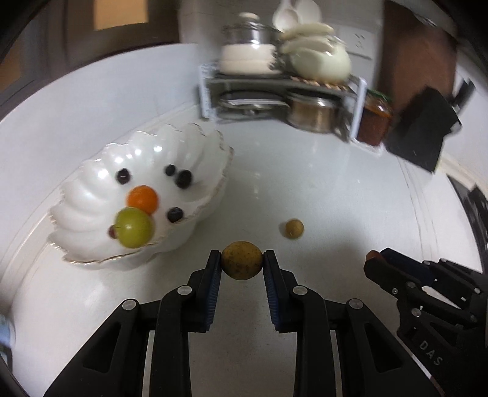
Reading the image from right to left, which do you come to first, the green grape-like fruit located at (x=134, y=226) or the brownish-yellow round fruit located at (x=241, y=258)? The brownish-yellow round fruit.
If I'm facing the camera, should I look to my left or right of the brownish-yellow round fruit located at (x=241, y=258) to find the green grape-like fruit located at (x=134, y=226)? Right.
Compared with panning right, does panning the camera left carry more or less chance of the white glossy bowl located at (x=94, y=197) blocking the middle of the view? More.
